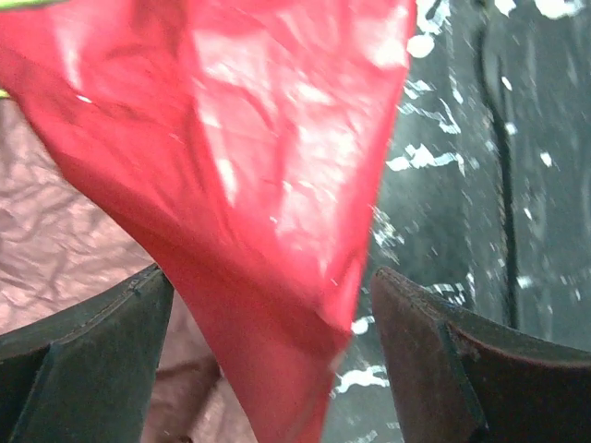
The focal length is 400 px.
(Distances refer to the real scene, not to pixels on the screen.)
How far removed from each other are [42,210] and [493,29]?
28.0 cm

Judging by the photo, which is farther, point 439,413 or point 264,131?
point 264,131

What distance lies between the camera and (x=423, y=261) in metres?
0.245

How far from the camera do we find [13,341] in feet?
0.242

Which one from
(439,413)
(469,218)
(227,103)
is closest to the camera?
(439,413)

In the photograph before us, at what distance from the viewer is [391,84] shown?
22.2cm

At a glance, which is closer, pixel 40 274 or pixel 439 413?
pixel 439 413

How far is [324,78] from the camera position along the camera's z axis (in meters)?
0.216

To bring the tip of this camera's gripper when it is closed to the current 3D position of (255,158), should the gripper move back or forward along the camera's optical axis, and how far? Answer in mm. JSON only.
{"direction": "forward", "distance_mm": 57}

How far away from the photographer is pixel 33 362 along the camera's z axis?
0.063 metres

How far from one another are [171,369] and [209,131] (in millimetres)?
137

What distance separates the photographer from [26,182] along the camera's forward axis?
21.1cm

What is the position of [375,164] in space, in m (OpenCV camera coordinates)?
(0.043, -0.031, 0.219)

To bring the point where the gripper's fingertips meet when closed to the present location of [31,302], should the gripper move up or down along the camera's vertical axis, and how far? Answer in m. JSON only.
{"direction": "down", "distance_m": 0.025}

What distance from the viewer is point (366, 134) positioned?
0.218 metres

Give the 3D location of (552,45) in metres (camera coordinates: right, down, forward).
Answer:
(0.154, -0.105, 0.244)

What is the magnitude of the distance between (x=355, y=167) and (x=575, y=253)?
158 millimetres

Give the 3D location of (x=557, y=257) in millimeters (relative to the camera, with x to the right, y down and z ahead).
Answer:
(165, 22, 257)

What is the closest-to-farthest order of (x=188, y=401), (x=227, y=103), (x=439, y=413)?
(x=439, y=413) < (x=227, y=103) < (x=188, y=401)

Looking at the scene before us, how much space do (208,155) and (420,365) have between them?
14.3 cm

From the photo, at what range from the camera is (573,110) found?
249 mm

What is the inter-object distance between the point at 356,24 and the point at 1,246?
231mm

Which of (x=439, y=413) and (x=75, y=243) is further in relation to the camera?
(x=75, y=243)

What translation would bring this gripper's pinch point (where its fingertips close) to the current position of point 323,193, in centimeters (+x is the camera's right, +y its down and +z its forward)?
(2.4, -3.4, 6.6)

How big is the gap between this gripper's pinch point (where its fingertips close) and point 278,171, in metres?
0.075

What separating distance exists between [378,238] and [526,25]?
155 mm

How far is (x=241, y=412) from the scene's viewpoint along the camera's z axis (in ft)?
0.749
